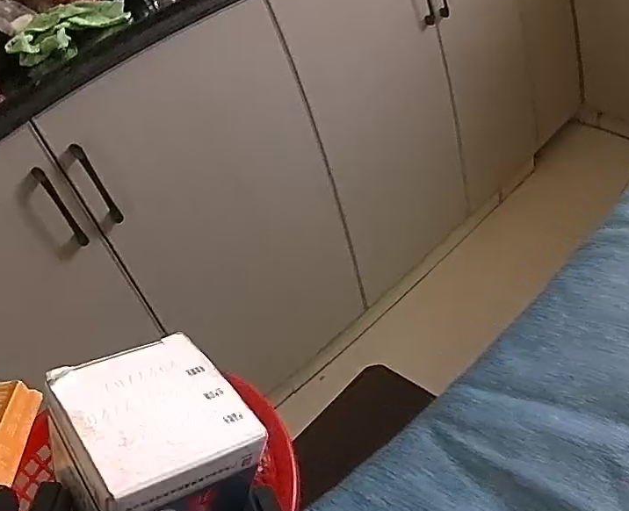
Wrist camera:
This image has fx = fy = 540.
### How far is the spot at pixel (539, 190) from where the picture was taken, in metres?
1.411m

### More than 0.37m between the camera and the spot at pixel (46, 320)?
yep

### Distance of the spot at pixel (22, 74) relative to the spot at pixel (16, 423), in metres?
0.581m

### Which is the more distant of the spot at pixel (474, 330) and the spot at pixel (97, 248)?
the spot at pixel (474, 330)

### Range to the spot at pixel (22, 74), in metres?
0.618m

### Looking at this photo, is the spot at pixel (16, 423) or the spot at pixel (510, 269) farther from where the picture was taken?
the spot at pixel (510, 269)

